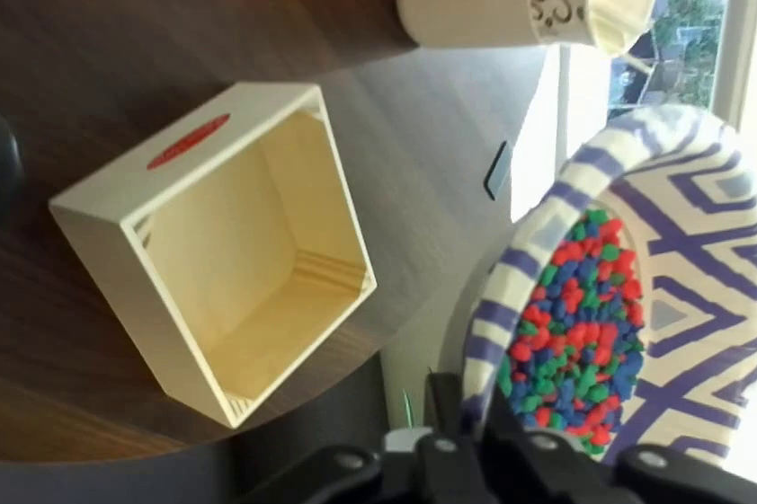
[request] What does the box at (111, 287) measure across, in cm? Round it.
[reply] 14
